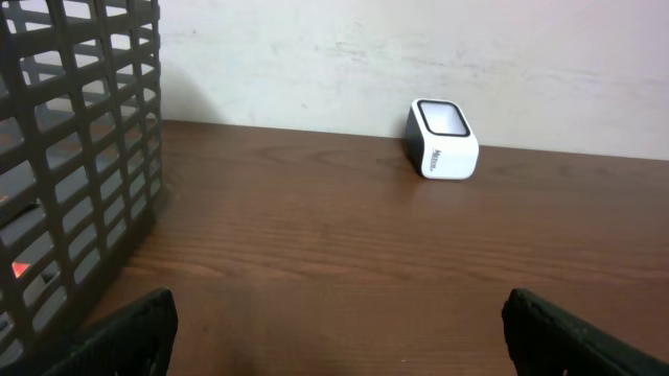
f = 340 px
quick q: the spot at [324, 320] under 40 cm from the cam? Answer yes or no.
yes
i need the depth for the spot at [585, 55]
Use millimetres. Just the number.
576
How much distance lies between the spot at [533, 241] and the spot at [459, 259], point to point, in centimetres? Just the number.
11.6
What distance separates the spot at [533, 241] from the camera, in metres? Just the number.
0.412
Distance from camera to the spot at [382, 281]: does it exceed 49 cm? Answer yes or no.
no
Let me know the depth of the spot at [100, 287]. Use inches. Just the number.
10.9
